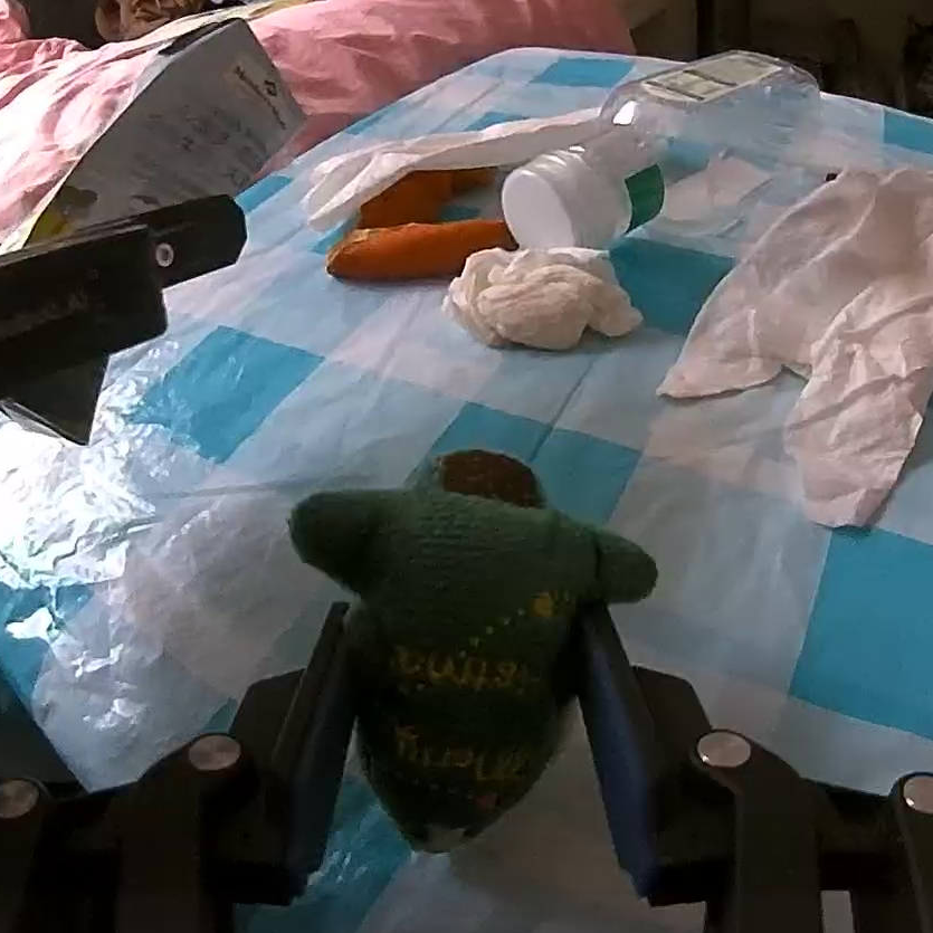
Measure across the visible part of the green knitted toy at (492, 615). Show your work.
Physical span ≈ 6.0 cm
Edge pixels: (445, 458), (541, 778)
Span in pixels = √((541 - 445)² + (778 - 458)²) = 334 px
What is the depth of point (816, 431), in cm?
18.0
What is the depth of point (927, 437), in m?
0.17
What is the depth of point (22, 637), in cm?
16.5
